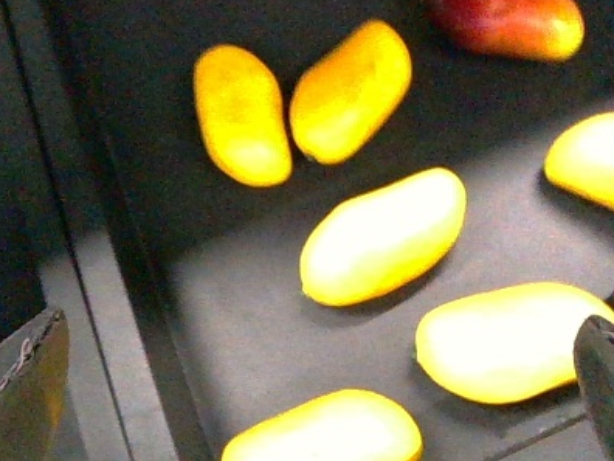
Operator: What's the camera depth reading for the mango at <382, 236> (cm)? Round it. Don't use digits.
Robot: Thirty-nine centimetres.
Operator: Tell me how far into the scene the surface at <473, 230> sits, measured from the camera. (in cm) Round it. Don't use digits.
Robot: Forty-three centimetres.
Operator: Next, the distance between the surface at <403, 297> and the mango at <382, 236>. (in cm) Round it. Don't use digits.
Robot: Five centimetres.
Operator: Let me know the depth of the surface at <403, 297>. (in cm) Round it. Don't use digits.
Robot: Forty-two centimetres.
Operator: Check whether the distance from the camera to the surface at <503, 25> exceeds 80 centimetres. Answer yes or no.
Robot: No.
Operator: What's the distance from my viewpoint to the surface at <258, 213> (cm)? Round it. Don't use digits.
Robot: Forty-six centimetres.
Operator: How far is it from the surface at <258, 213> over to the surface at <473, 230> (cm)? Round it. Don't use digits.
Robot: Fifteen centimetres.
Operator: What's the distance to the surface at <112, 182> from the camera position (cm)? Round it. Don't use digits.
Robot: Forty-seven centimetres.
